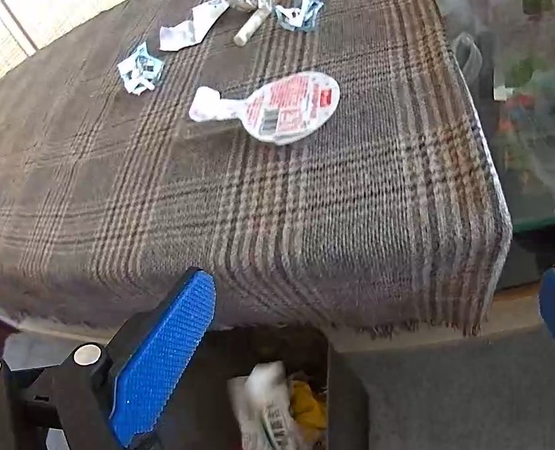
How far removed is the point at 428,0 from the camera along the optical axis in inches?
11.26

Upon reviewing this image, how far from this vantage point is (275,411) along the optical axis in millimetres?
444

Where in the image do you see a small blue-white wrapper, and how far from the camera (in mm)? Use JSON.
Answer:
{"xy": [142, 70], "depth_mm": 374}

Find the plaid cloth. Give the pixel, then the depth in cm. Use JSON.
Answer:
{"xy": [243, 201], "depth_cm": 26.3}

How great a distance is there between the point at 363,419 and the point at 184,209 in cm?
36.3

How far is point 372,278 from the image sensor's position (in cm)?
23.3

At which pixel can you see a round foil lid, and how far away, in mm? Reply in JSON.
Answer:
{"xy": [286, 107], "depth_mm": 265}

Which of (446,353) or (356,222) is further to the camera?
(446,353)

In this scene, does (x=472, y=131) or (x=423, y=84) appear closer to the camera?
(x=472, y=131)

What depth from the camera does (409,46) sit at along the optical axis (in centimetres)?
27.3

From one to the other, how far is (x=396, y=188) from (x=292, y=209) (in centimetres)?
6.3

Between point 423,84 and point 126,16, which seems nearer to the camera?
point 423,84

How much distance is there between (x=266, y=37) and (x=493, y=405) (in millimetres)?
518

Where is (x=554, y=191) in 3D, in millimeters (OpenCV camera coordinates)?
(149, -14, 182)

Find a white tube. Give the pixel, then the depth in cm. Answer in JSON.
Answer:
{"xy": [250, 29], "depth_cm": 36.2}

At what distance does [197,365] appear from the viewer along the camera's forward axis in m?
0.469

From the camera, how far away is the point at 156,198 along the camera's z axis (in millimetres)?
300

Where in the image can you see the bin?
(348, 397)

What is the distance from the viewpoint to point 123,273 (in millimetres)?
282

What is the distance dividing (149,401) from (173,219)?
0.210m

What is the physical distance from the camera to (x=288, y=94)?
270 millimetres

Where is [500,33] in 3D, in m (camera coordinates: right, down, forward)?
(0.174, -0.153, 0.261)
